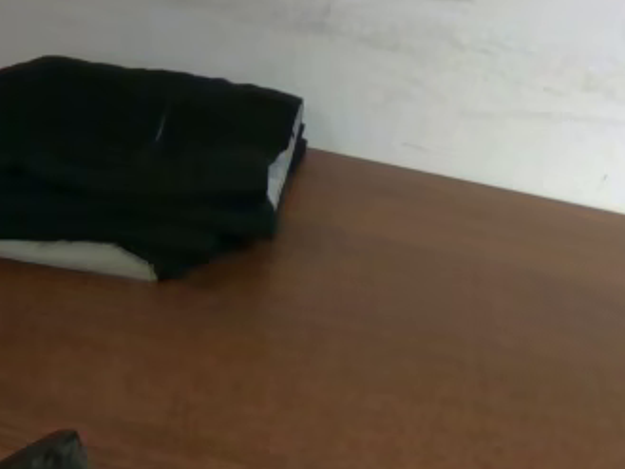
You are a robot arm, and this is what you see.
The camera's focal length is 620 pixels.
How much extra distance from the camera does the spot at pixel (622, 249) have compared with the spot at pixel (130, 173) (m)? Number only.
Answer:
0.105
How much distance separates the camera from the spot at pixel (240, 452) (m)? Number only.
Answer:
0.306
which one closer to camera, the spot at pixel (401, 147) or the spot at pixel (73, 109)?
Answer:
spot at pixel (73, 109)
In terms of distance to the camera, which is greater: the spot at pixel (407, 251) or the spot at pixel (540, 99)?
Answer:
spot at pixel (540, 99)
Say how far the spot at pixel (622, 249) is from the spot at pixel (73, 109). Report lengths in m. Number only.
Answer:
0.482
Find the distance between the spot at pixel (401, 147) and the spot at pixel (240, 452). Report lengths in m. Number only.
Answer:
0.395
